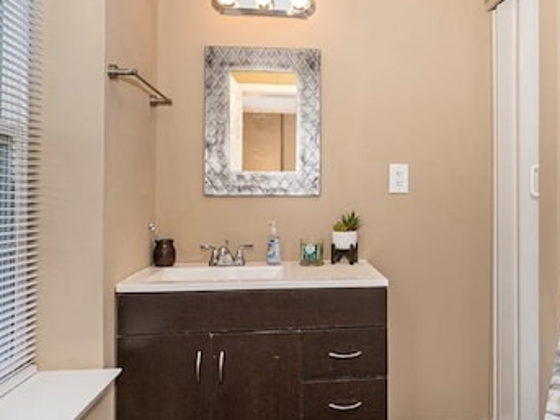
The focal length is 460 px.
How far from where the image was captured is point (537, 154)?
1.81 metres

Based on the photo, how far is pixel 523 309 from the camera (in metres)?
1.95

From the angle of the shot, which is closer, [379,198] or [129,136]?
[129,136]

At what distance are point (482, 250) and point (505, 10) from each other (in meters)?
1.19

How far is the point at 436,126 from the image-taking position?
2.25 metres

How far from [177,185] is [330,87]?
2.90 feet

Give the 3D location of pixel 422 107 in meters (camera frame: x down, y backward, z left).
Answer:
(-0.52, -2.26, -0.73)

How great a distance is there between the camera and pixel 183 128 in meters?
2.29

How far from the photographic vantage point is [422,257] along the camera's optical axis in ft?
7.44

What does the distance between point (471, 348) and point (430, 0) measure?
70.5 inches

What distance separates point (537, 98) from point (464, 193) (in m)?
0.60

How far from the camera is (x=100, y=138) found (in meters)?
1.64

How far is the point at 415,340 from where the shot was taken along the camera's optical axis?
227 centimetres

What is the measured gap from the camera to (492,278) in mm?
2233

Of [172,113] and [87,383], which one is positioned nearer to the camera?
[87,383]

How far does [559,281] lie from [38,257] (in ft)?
5.97

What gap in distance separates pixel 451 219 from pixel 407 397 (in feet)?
3.02

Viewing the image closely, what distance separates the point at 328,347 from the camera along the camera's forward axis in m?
1.78

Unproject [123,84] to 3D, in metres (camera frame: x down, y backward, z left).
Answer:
(-0.48, -1.82, 0.57)

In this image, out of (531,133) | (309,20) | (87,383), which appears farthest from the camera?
(309,20)

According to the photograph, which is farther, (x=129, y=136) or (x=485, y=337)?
(x=485, y=337)

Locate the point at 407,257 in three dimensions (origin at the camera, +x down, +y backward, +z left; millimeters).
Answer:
(239, -2272, -653)

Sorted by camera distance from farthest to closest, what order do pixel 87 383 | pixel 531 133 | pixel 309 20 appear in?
pixel 309 20 > pixel 531 133 > pixel 87 383
